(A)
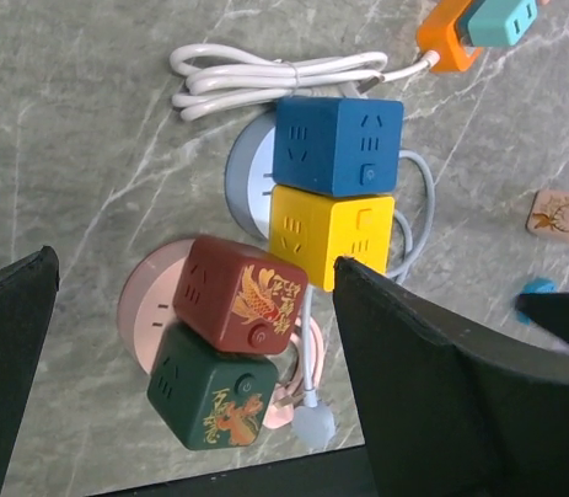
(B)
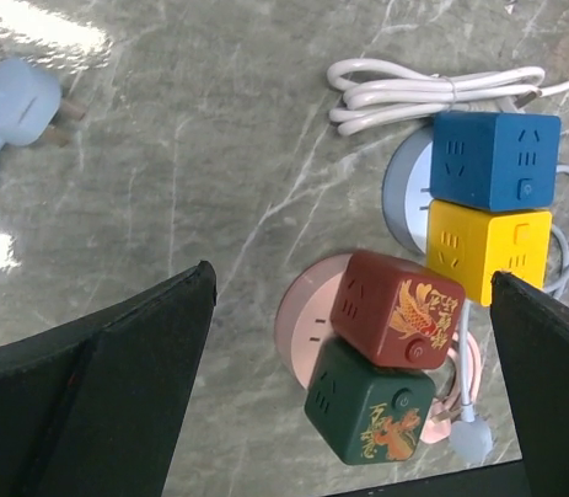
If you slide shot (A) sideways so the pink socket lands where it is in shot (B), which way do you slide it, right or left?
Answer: right
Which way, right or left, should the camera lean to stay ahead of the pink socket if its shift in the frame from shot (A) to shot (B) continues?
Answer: right
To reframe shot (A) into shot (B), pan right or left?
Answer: left
